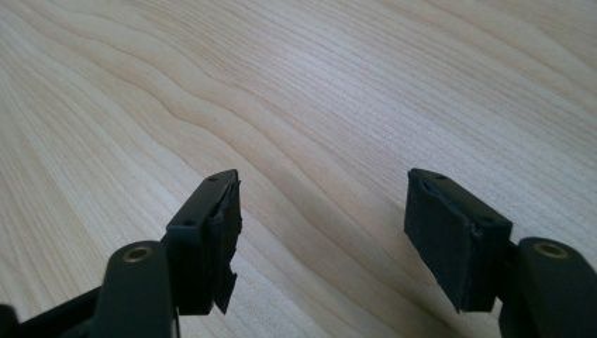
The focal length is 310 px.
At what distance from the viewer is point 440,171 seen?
0.391 ft

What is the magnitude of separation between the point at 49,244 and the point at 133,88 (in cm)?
9.0

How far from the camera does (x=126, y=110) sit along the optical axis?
0.543ft

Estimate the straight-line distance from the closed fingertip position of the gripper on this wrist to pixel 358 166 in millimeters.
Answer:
23

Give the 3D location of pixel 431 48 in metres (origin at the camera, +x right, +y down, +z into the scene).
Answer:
(0.060, -0.054, 0.136)

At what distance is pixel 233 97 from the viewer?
152mm

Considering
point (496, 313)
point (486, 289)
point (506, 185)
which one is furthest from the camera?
point (506, 185)

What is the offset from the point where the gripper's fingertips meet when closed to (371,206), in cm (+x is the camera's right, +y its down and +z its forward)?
(2.0, 0.8, 0.8)

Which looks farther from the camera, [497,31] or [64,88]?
[64,88]

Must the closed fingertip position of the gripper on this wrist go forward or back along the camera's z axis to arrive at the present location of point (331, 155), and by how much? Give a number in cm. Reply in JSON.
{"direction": "forward", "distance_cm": 1.9}

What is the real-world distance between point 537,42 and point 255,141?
12.6 centimetres

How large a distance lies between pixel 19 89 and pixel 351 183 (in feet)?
0.71

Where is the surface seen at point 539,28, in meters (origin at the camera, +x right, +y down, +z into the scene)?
(0.102, -0.059, 0.128)

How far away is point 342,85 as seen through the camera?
0.14 meters

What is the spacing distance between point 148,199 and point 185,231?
0.09 meters

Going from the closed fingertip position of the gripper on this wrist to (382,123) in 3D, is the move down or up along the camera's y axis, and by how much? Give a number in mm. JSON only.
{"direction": "up", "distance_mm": 26}

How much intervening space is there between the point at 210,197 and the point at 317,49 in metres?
0.10

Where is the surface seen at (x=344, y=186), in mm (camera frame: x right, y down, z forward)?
(19, 7, 126)

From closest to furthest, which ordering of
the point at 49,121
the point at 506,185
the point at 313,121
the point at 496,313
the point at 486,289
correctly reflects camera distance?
the point at 486,289
the point at 496,313
the point at 506,185
the point at 313,121
the point at 49,121

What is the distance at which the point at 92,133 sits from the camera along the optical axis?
0.545ft

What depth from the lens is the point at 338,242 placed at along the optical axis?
0.391 ft

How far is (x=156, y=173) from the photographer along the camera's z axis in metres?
0.15

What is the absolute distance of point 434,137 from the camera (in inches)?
4.87

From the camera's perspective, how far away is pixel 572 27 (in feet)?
0.41

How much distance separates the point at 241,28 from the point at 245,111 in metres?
0.05

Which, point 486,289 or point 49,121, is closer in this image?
point 486,289

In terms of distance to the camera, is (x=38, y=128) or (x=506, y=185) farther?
(x=38, y=128)
